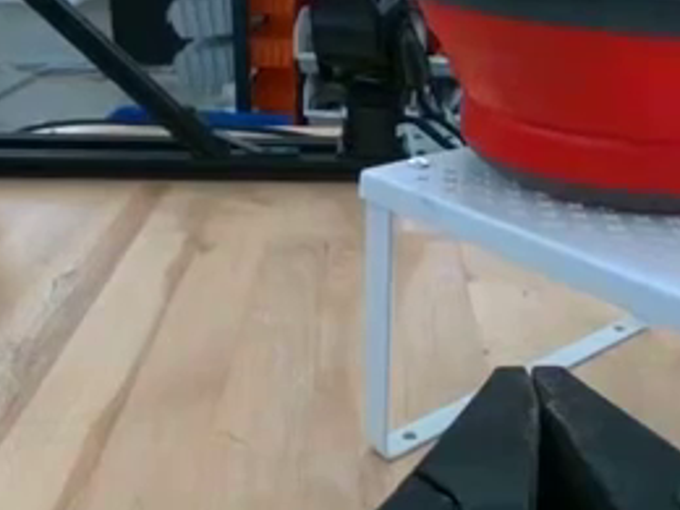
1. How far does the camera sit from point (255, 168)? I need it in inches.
30.1 in
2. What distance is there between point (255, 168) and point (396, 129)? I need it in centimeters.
13.0 cm
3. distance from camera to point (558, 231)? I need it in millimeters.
280 mm
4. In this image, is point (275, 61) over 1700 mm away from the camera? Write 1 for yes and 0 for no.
1
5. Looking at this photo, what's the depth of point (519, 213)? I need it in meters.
0.297 m
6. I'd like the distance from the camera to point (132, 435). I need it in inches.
16.3 in
